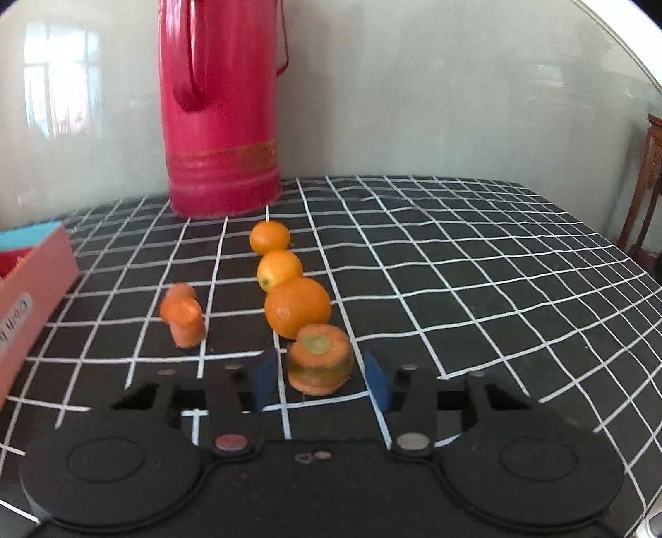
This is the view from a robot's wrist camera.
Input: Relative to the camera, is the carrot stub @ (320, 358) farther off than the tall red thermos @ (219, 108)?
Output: No.
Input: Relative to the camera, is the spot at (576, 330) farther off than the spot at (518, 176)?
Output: No.
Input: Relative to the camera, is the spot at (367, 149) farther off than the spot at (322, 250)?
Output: Yes.
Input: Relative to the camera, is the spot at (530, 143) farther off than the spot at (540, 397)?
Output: Yes.
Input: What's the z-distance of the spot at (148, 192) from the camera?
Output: Somewhere near 41.7 centimetres.
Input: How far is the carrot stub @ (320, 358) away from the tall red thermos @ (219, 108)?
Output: That's roughly 26.5 centimetres.
